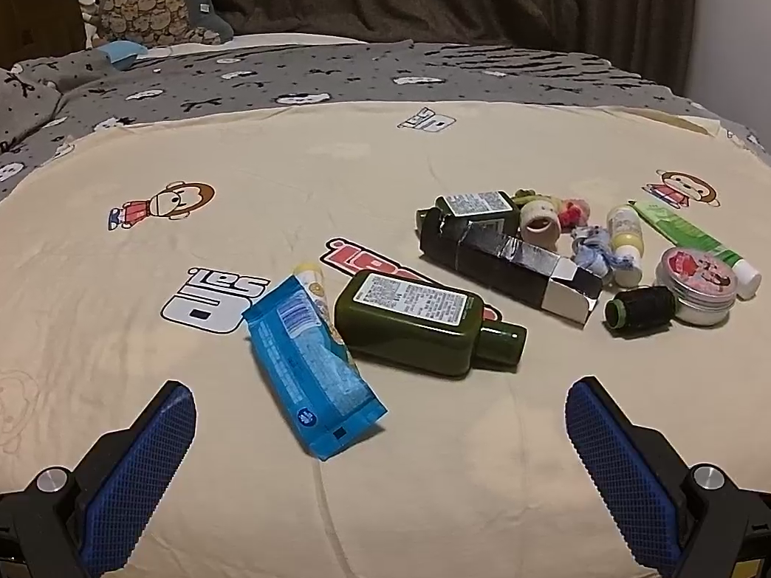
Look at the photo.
**Question:** If the white-yellow bottle seen at 627,244 is towed to the left on screen, is it being pulled toward the green bottle seen at 402,321?
**Answer:** yes

**Question:** Consider two statements: the white-yellow bottle seen at 627,244 is to the right of the green bottle seen at 402,321, and the white-yellow bottle seen at 627,244 is to the left of the green bottle seen at 402,321. Which statement fails, the first claim or the second claim?
**Answer:** the second claim

